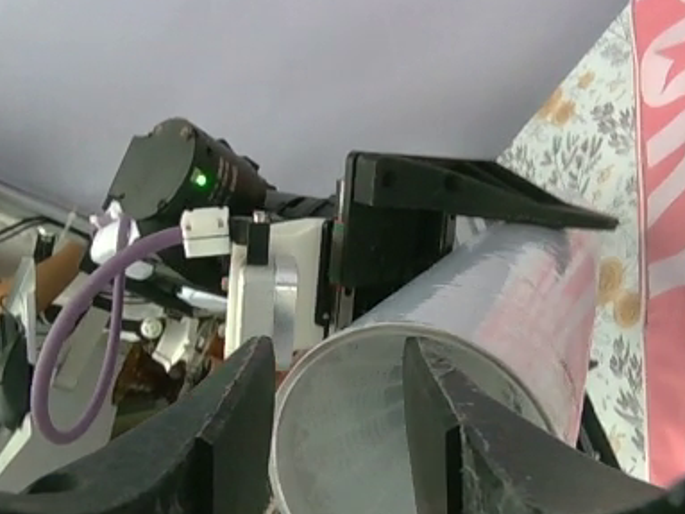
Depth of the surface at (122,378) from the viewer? 1059 millimeters
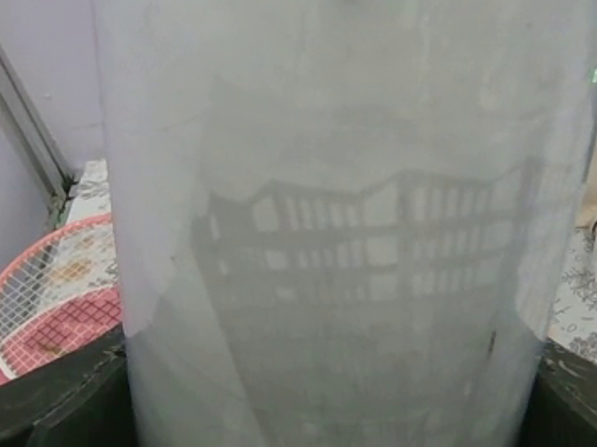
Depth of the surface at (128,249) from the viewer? 82 millimeters
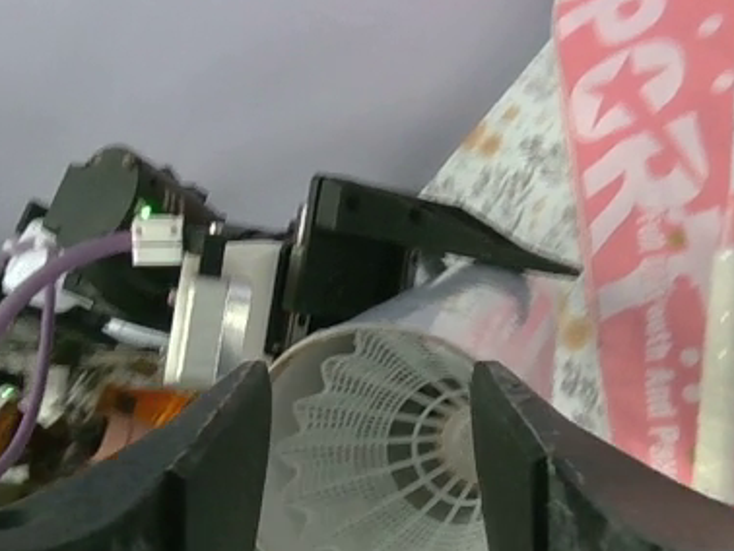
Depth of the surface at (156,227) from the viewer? 286 millimeters
